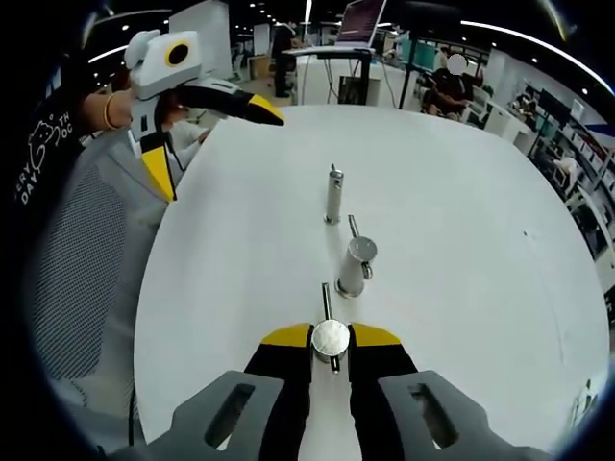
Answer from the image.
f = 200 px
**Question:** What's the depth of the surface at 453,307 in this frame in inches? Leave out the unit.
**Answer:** 6.5

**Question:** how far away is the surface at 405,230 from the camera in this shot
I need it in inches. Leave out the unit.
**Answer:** 8.8

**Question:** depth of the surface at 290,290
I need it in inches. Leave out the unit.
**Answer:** 7.0

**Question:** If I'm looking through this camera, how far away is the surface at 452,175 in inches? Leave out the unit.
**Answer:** 11.9

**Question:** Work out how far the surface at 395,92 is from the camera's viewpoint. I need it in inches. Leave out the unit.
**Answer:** 61.5

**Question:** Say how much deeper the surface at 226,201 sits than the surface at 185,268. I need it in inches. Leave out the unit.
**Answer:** 2.4

